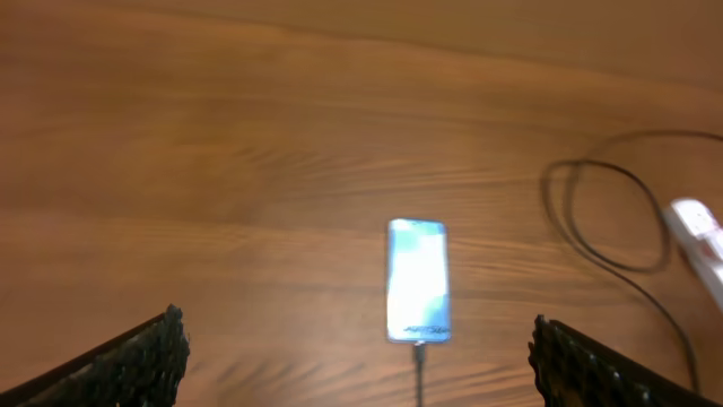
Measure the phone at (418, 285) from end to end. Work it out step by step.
True size ≈ 15.8 cm
Endpoints: (418, 219), (418, 341)
Size in the image = 341 - 219 = 122 px
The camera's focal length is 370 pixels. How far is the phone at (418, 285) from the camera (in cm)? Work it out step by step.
Depth = focal length * true size / size in the image = 370 * 15.8 / 122 = 47.9 cm
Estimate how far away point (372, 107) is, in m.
0.586
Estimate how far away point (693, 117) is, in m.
0.698
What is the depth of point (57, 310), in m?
0.401
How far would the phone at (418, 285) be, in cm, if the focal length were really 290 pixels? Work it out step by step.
Depth = focal length * true size / size in the image = 290 * 15.8 / 122 = 37.6 cm
